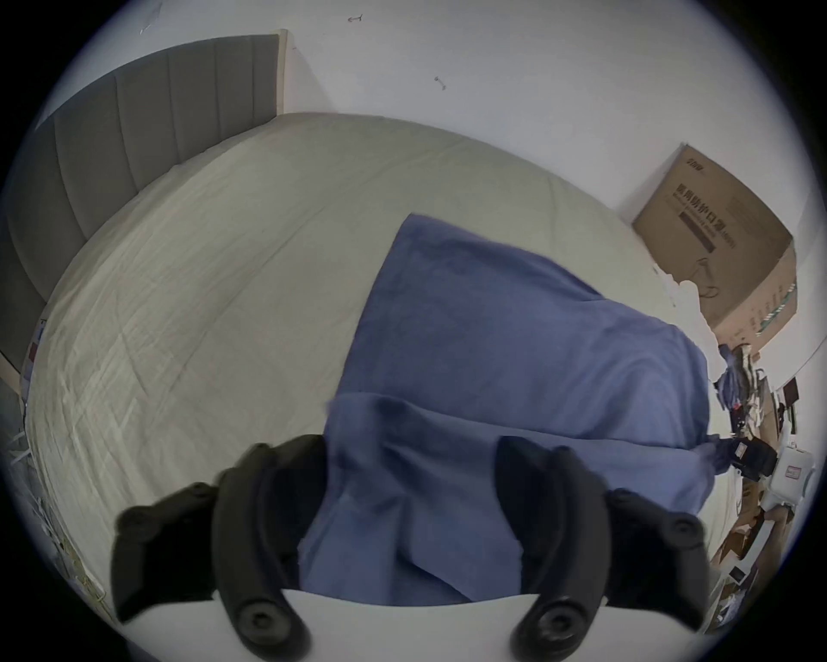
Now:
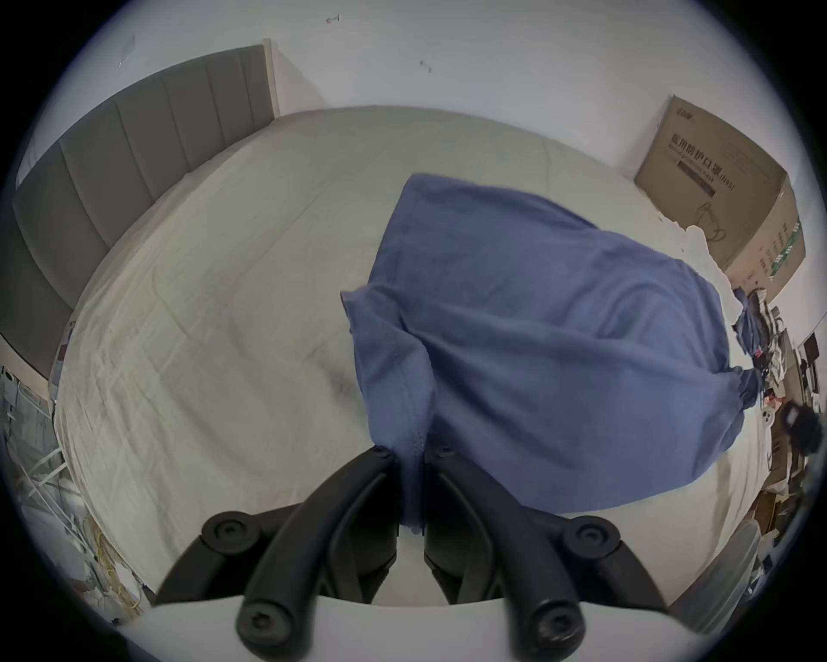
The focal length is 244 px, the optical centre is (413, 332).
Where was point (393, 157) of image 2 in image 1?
[390, 186]
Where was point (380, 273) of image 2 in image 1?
[359, 358]
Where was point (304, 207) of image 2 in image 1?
[282, 242]
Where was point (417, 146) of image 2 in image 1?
[418, 175]
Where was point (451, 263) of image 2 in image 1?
[442, 345]
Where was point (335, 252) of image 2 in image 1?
[309, 315]
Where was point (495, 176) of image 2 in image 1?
[499, 224]
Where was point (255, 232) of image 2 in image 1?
[224, 267]
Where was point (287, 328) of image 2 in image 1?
[250, 412]
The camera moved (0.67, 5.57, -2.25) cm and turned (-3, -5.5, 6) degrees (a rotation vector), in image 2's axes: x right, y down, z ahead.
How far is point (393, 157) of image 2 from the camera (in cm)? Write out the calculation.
Same point in image 1: (390, 186)
Lens distortion: too large to triangulate
Estimated depth: about 31.7 cm
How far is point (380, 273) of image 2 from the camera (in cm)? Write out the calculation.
Same point in image 1: (359, 358)
Lens distortion: small
Without the rotation = (359, 358) rotated by (3, 5.5, -6) degrees = (386, 349)
Shift in y = 349 - 273 = 76 px
Pixels from centre = 349 - 332 = 17 px
Depth = (focal length * move down - pixels from centre * move ahead) / shift = (244 * 5.57 - 17 * (-2.25)) / 76 = (1359.08 - (-38.25)) / 76 = 1397.33 / 76 = 18.4 cm
